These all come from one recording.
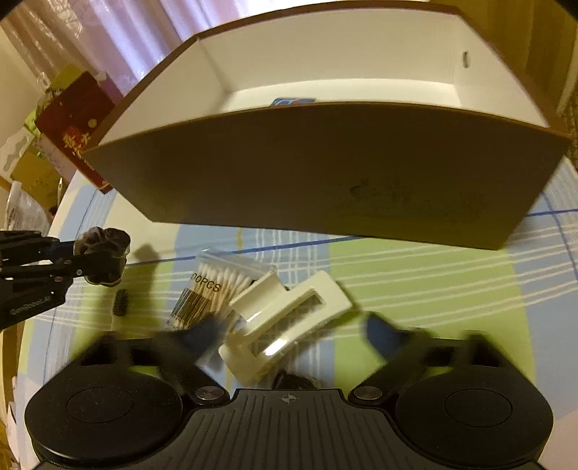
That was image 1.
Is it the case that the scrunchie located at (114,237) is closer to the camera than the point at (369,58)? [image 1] Yes.
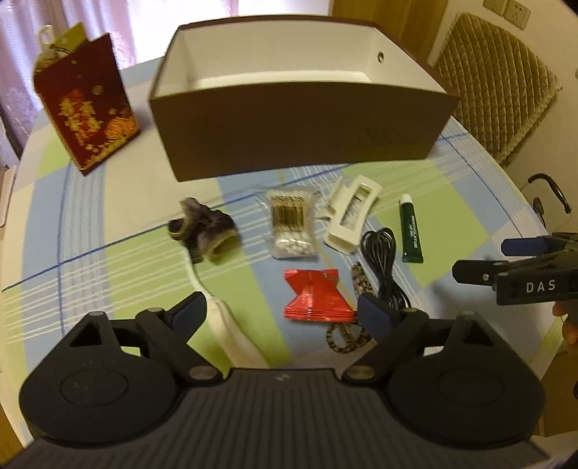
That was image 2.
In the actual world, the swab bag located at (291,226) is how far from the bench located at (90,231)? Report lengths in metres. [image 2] 0.233
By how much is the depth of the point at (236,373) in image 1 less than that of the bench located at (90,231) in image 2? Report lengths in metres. 0.103
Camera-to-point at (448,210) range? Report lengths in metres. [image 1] 0.142
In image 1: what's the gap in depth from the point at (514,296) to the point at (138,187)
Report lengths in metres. 0.063
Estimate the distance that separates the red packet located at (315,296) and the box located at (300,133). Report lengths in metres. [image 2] 0.166
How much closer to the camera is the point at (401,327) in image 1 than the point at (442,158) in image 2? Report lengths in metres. 0.184
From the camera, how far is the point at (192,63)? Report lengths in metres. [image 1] 0.284
